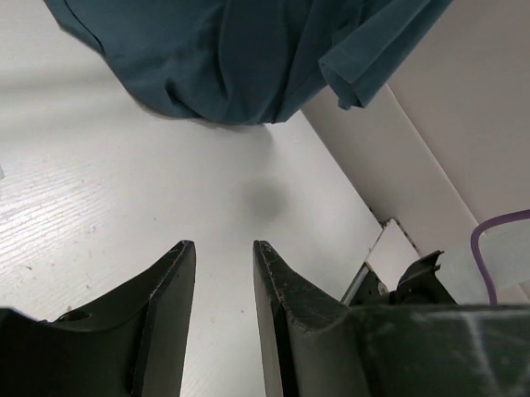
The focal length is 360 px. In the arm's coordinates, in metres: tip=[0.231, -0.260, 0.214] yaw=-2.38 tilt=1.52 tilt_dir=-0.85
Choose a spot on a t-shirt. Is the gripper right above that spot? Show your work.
T-shirt: pixel (225, 51)
Spot straight below the gripper: (71, 349)
Offset right in the image ≈ 0.083 m
Offset up in the image ≈ 0.390 m
Image right, in the arm's axes = (cos(yaw), sin(yaw)) = (cos(-2.38), sin(-2.38)) = (-0.724, -0.690)
Image up, in the arm's axes = (-sin(yaw), cos(yaw)) = (0.690, -0.724)
Move = offset right × image right + offset up × image up = 0.083 × (-0.724, -0.690) + 0.390 × (0.690, -0.724) = (0.209, -0.340) m
Goal = tip + move = (0.231, -0.260) + (0.209, -0.340) = (0.440, -0.600) m
Length of the move = √(0.209² + (-0.340)²) = 0.399 m
Lined up (within 0.02 m)? 0.399 ≥ 0.02, so no
